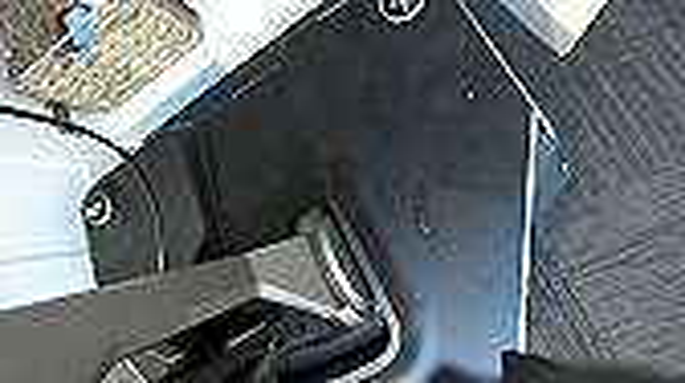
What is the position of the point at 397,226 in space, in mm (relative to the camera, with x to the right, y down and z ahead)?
(72, 35, 398)

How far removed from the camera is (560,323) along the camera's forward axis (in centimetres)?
60.8

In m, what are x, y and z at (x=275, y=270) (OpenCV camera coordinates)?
(-0.045, 0.060, 0.281)

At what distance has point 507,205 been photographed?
0.362m

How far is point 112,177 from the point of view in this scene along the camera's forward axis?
58.2cm

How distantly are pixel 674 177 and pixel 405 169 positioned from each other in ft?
1.601

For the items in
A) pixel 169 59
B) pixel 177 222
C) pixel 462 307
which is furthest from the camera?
pixel 169 59

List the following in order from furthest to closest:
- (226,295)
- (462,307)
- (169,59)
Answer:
(169,59) → (462,307) → (226,295)

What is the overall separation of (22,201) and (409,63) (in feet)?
2.205

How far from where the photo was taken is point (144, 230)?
54.2 cm

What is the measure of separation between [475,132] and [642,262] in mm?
434

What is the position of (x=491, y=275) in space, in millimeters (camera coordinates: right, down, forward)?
(160, 81, 360)

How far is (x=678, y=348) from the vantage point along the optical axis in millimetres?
551

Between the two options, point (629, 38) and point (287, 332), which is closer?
point (287, 332)

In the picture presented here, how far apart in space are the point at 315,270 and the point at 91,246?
18.02 inches

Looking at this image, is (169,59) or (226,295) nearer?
(226,295)

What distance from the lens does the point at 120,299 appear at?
6.68 inches

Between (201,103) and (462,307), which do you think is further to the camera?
(201,103)

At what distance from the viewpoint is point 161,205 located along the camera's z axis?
1.760 feet

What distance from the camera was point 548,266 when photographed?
0.618 metres

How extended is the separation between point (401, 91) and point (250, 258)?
0.270 metres

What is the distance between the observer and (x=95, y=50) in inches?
25.58

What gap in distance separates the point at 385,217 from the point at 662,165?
50.5 centimetres
